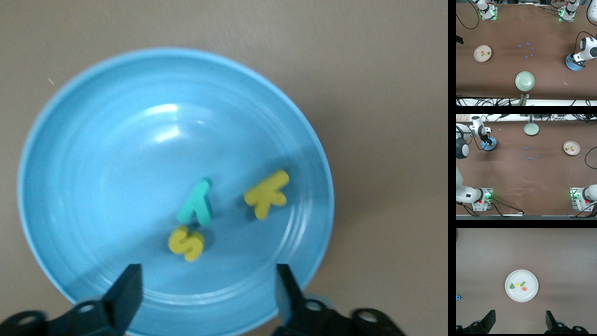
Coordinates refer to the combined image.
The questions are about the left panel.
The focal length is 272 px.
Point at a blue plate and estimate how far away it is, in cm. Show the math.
Location: (84, 140)
Endpoints: (17, 192), (333, 192)
Span in pixels = 333 - 17 = 316 px
True span: about 19.5 cm
Depth = focal length * true span / span in pixels = 272 * 19.5 / 316 = 16.8 cm
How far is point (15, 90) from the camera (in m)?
0.176
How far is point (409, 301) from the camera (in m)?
0.215
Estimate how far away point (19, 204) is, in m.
0.165
